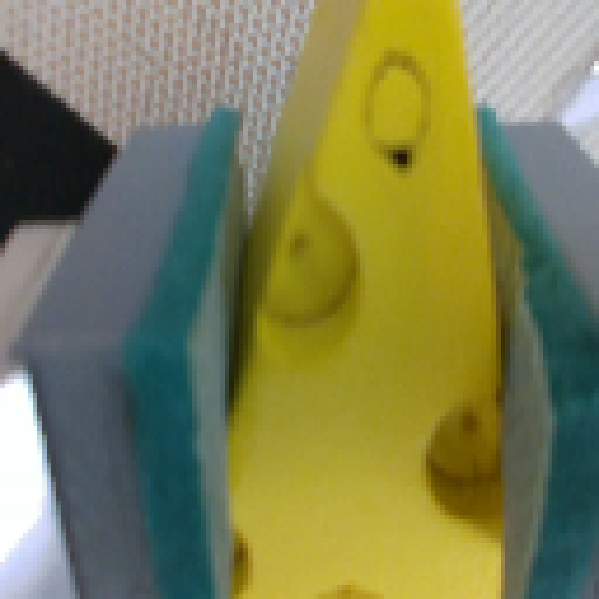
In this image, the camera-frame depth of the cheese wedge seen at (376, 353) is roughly 2.4 inches.
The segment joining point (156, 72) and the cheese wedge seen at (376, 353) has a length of 2.7 inches.
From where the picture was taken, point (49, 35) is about 4.1 inches away.
